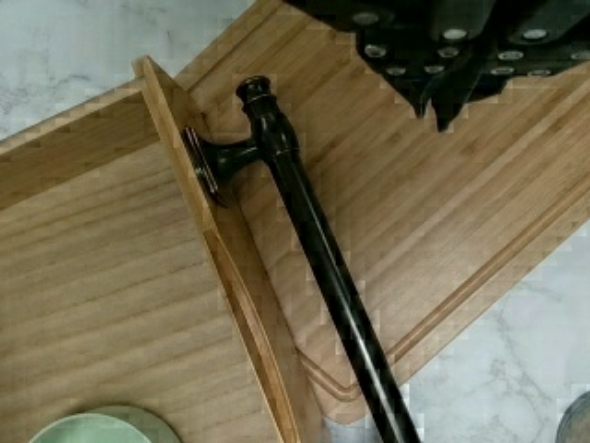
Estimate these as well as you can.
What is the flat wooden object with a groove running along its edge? a cutting board
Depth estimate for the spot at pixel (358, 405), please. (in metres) The spot at pixel (358, 405) appears at a camera distance of 0.420 m.
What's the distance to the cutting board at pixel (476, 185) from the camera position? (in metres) The cutting board at pixel (476, 185) sits 0.423 m from the camera.
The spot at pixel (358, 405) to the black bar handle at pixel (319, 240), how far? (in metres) The direct distance between the spot at pixel (358, 405) and the black bar handle at pixel (319, 240) works out to 0.140 m.
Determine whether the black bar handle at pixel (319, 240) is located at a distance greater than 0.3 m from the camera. Yep
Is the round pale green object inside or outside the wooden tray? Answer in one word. inside
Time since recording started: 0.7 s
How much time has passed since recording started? 0.7 s
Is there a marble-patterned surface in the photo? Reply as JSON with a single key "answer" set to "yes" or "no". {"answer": "yes"}
